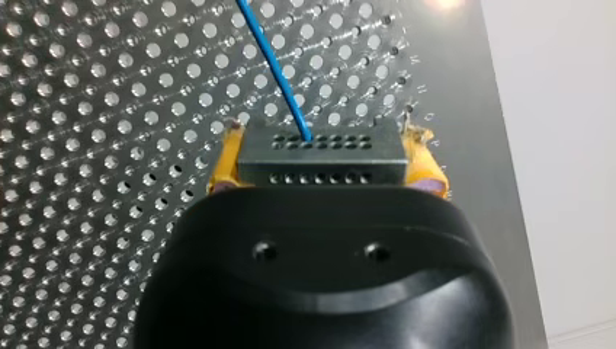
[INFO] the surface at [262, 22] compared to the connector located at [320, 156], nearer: The connector located at [320, 156].
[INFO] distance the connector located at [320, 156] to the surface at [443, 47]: 21.1cm.
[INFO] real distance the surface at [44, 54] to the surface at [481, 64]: 29.1cm.
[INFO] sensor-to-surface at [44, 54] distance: 28.9cm.
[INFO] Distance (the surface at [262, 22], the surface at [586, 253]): 30.2cm.
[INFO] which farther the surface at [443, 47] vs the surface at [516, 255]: The surface at [516, 255].
